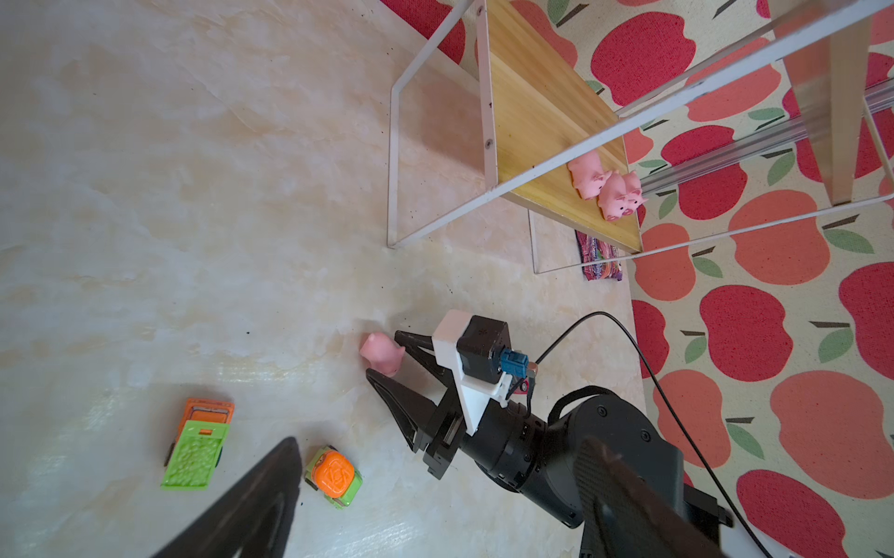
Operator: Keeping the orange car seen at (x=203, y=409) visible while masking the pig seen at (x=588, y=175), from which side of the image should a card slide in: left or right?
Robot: Right
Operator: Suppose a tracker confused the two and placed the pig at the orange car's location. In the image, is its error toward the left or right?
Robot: Left
